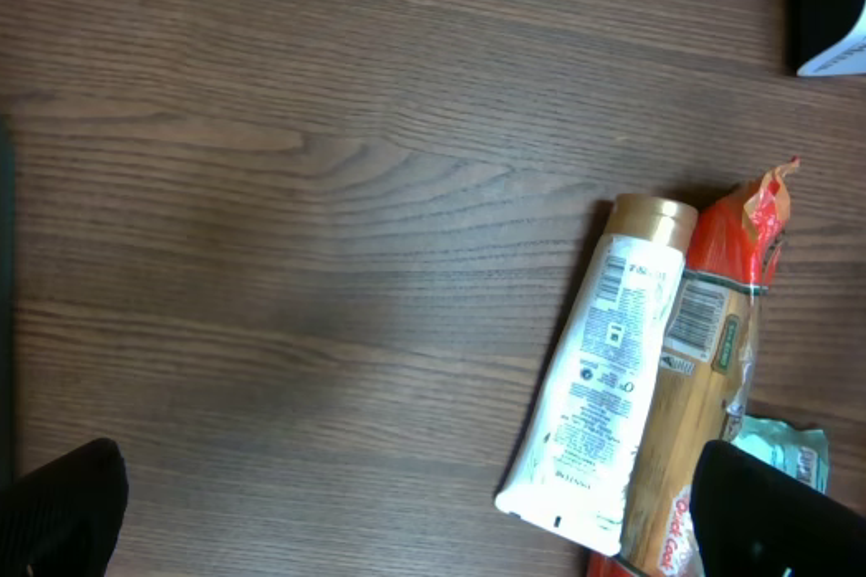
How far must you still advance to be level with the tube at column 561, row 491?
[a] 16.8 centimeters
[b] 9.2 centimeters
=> a
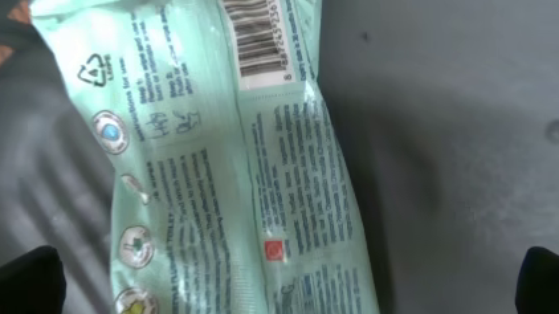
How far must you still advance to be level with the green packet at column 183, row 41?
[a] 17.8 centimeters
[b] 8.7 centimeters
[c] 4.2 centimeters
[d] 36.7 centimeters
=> c
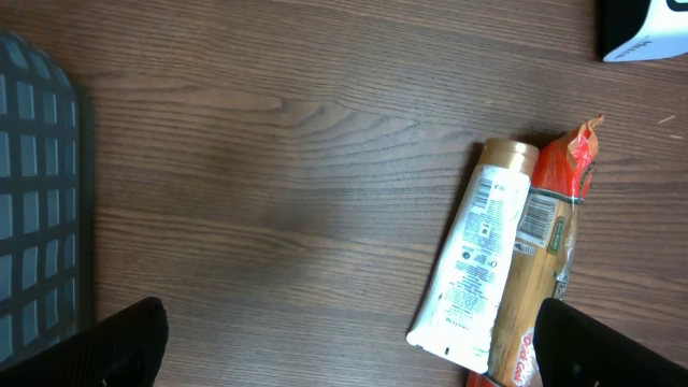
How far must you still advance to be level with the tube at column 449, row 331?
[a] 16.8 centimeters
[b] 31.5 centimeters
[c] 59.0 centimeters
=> a
